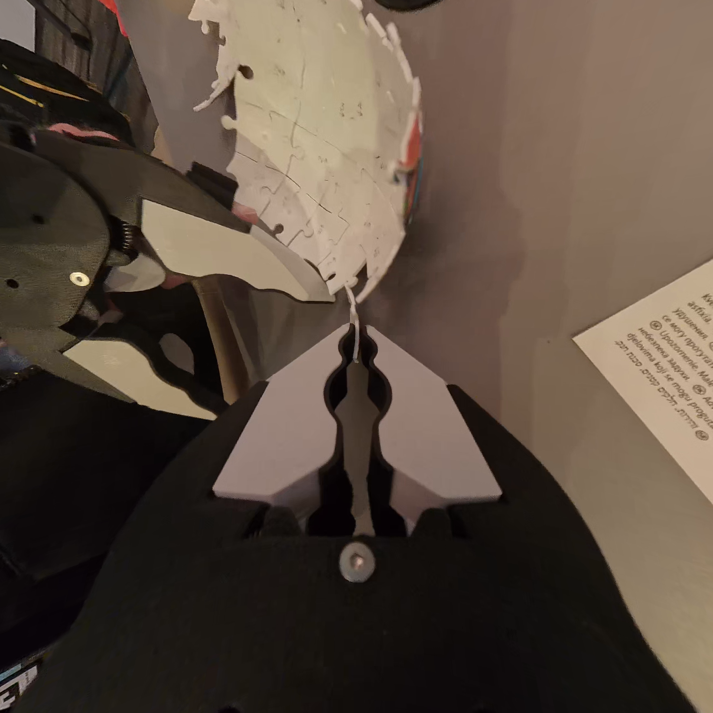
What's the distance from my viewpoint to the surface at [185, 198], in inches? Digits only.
4.7
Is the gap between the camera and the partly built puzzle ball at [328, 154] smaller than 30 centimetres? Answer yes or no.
Yes
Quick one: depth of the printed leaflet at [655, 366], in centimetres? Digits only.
9.3
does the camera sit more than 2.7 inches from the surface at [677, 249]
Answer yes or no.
Yes
